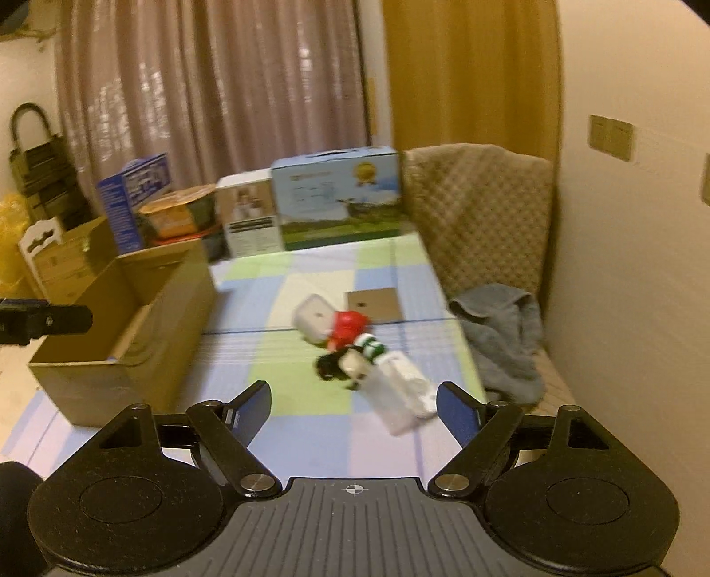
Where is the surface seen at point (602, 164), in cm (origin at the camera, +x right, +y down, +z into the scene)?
(61.0, -35.0, 59.2)

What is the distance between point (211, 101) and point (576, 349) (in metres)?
1.857

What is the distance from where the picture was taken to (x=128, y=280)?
23.34 inches

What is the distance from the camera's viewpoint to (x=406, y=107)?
2.363 ft

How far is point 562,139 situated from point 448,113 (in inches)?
14.23

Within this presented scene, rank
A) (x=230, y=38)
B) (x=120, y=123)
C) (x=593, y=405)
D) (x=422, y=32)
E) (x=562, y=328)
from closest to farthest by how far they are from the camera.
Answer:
(x=422, y=32) → (x=593, y=405) → (x=562, y=328) → (x=230, y=38) → (x=120, y=123)

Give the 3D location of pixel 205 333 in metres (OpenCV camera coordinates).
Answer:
(-0.263, 0.046, 0.544)

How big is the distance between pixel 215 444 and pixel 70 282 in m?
1.604

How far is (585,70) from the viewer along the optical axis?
0.525 metres

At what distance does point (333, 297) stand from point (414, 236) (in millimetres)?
292

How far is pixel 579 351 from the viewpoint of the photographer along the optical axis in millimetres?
803

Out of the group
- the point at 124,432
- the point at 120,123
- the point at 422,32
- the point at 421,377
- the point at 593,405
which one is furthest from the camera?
the point at 120,123

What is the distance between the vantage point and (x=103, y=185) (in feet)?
1.957

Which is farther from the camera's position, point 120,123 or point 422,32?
point 120,123

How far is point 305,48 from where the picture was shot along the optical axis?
46.95 inches

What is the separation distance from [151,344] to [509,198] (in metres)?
0.867

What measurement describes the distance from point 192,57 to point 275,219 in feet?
4.157

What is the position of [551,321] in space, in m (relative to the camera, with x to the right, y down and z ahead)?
(0.650, 0.047, 0.962)

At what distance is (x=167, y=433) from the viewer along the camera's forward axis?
0.256 ft

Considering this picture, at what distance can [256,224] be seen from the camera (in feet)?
2.372

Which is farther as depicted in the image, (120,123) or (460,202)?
(120,123)

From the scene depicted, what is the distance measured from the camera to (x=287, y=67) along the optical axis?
1.272 m
